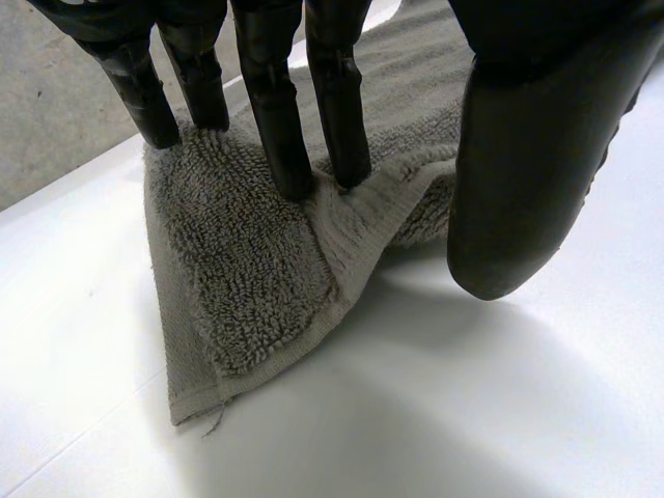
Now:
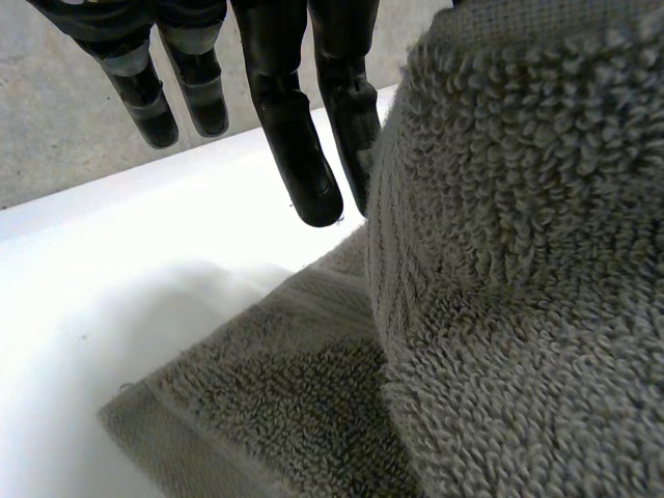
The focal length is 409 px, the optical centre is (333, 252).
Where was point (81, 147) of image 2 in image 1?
[121, 107]
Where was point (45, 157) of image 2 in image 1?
[96, 120]
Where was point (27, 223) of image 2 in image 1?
[97, 173]
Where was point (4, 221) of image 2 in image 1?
[81, 175]
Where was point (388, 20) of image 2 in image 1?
out of view
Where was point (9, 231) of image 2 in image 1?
[86, 181]
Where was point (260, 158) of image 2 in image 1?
hidden
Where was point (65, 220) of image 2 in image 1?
[123, 165]
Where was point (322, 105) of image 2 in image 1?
hidden
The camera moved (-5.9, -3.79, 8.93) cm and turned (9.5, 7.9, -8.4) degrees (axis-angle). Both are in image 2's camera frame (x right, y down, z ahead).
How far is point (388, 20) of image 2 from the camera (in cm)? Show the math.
In image 1: out of view, so can't triangulate
Depth ≈ 78.6 cm
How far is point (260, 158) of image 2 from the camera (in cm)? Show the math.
In image 1: hidden, so can't triangulate
Depth ≈ 50.9 cm
